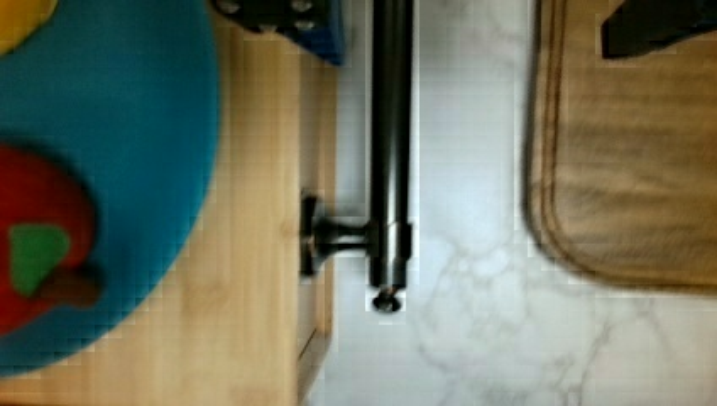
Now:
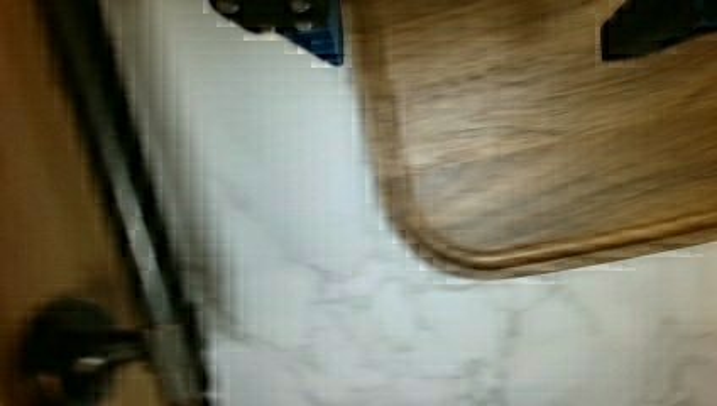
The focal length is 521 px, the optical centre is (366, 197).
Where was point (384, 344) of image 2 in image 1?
[493, 322]
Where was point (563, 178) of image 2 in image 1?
[676, 221]
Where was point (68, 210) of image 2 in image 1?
[318, 139]
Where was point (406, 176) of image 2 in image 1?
[555, 189]
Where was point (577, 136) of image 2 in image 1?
[693, 192]
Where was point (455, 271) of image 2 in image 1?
[578, 271]
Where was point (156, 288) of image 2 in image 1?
[394, 200]
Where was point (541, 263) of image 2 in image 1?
[647, 284]
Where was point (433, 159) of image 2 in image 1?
[580, 181]
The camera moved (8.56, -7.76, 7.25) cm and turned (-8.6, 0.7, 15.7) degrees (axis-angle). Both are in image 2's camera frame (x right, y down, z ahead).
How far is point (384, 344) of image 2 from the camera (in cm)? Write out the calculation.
In image 1: (493, 322)
Lens distortion: small
With the camera's turn undone = (493, 322) rotated by (8.6, -0.7, -15.7) degrees = (502, 205)
Parallax in y = 205 - 344 = -139 px
Pixels from centre = 205 - 197 = 8 px
Depth = (focal length * move down - pixels from centre * move ahead) / parallax = (521 * (-7.76) - 8 * 7.25) / (-139) = (-4042.96 - 58) / (-139) = -4100.96 / (-139) = 29.5 cm
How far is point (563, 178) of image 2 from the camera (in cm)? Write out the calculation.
In image 1: (676, 221)
Lens distortion: small
With the camera's turn undone = (676, 221) rotated by (8.6, -0.7, -15.7) degrees = (657, 59)
Parallax in y = 59 - 178 = -119 px
Pixels from centre = 59 - 197 = -138 px
Depth = (focal length * move down - pixels from centre * move ahead) / parallax = (521 * (-7.76) - (-138) * 7.25) / (-119) = (-4042.96 - (-1000.5)) / (-119) = -3042.46 / (-119) = 25.6 cm
